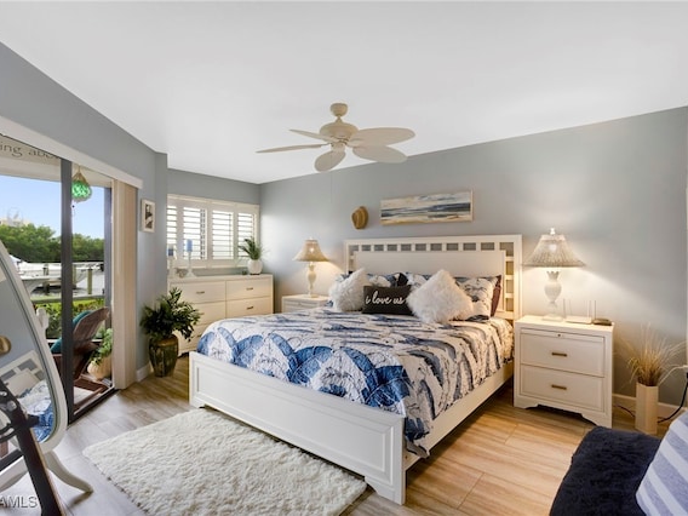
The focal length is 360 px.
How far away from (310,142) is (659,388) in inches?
150

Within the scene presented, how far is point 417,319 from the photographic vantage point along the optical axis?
129 inches

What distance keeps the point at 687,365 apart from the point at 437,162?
2.83m

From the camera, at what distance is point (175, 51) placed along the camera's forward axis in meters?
2.08

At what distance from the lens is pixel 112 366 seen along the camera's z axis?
350 centimetres

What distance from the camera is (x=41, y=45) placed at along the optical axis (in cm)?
203

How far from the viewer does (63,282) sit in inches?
108

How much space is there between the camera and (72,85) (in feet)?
8.26

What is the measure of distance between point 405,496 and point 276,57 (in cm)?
262

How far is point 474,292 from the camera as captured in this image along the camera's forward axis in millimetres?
3429

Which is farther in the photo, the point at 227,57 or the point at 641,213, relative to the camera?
the point at 641,213

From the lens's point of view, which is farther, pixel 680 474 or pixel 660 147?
pixel 660 147

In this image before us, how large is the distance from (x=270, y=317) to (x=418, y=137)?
2306mm

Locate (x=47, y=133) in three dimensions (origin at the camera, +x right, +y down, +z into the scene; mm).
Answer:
(-2005, -840, 2410)

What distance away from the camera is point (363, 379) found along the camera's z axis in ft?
6.89

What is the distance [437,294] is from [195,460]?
2.22m

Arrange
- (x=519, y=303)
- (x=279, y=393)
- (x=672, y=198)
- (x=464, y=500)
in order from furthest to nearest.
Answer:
1. (x=519, y=303)
2. (x=672, y=198)
3. (x=279, y=393)
4. (x=464, y=500)

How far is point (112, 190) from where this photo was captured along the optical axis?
11.1 ft

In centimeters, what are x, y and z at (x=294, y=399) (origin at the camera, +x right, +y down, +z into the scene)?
(-33, 93, 237)

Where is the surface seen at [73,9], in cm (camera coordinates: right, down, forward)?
(-131, -120, 172)

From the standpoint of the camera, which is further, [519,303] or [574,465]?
[519,303]

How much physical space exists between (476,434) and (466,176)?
8.47ft

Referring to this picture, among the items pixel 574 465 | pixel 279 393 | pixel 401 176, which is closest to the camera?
pixel 574 465
